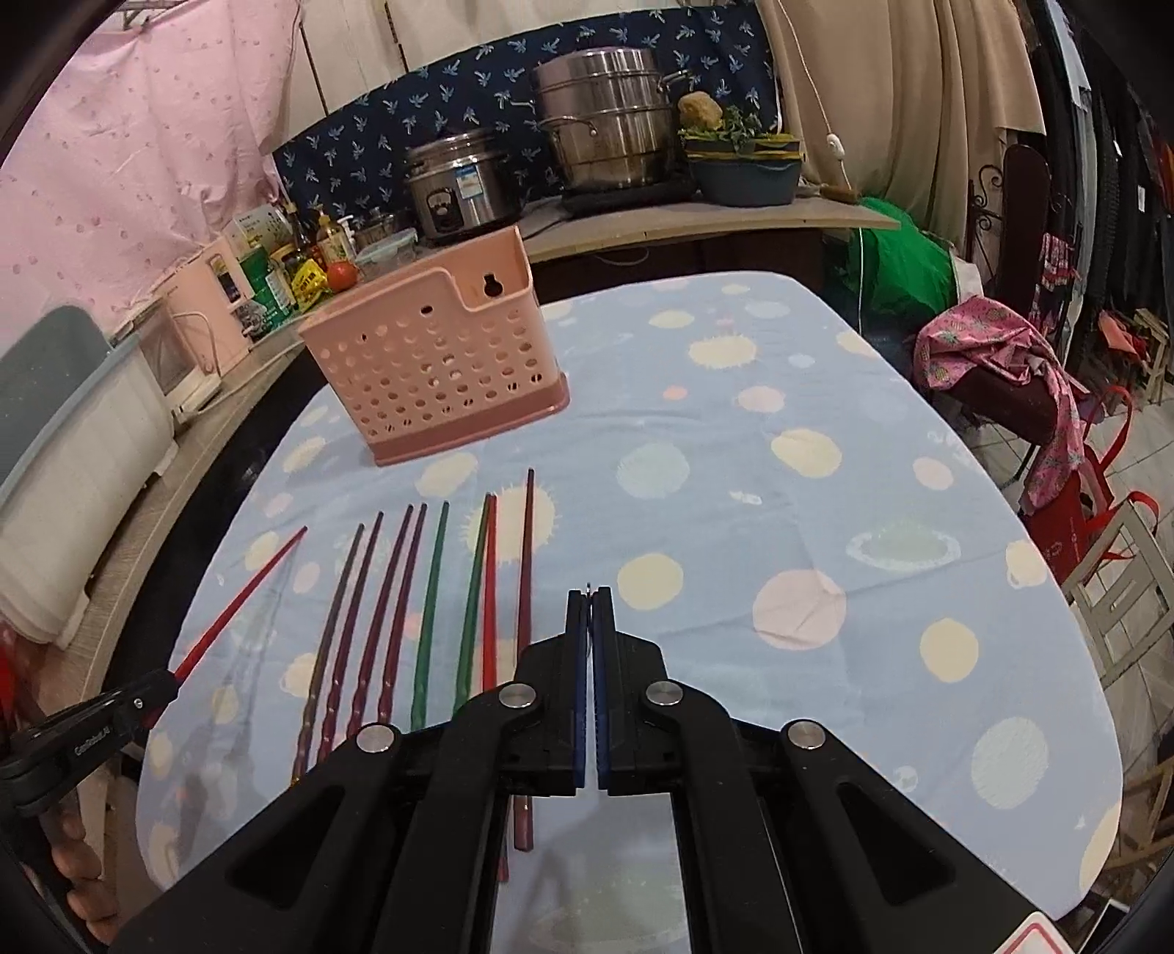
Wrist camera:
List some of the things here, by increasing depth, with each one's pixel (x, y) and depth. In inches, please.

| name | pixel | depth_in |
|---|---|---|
| green chopstick | [462, 693] | 8.3 |
| green chopstick | [421, 676] | 8.7 |
| pink plastic basket | [450, 348] | 12.2 |
| blue plastic basin | [734, 183] | 25.8 |
| green plastic bag | [907, 274] | 27.6 |
| silver rice cooker | [460, 186] | 31.0 |
| red tomato | [341, 276] | 33.5 |

